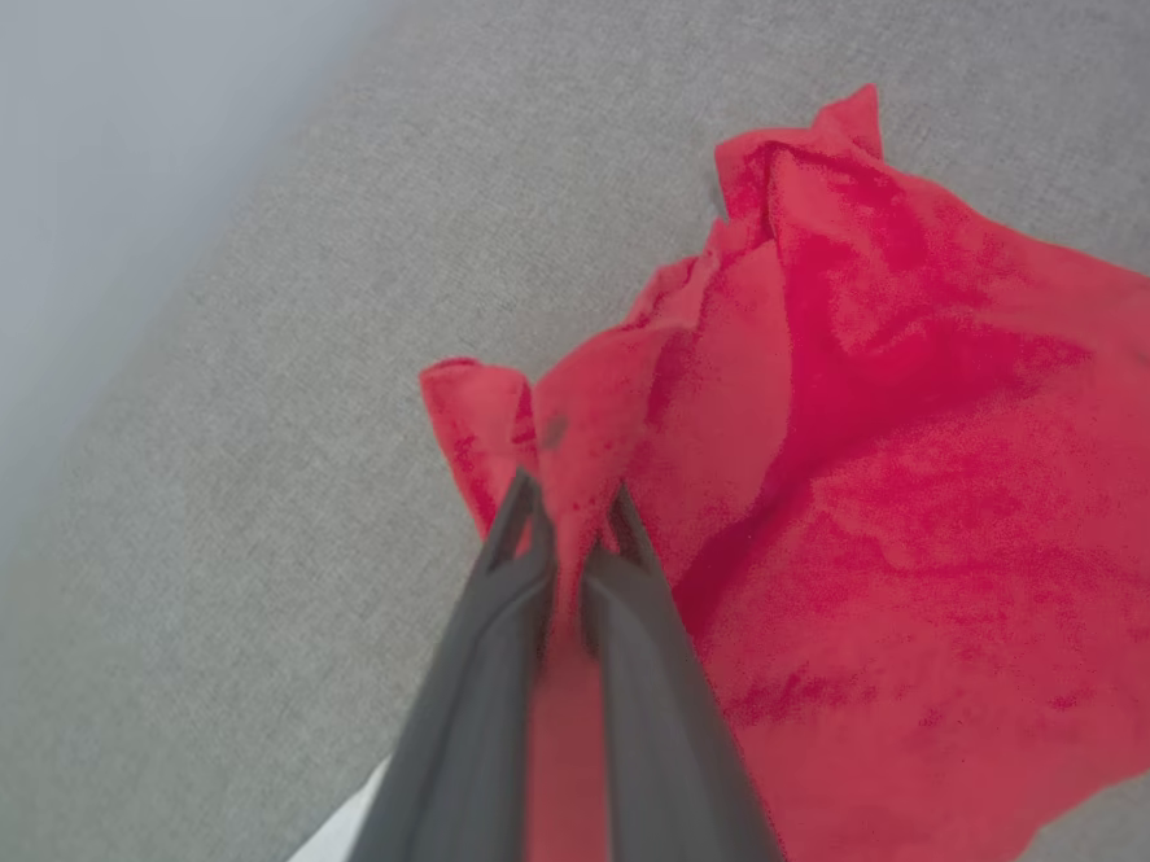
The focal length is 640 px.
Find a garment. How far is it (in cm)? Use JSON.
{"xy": [1028, 525], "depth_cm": 20.0}
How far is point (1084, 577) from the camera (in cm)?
19.6
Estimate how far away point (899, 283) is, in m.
0.222
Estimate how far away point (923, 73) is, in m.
0.251
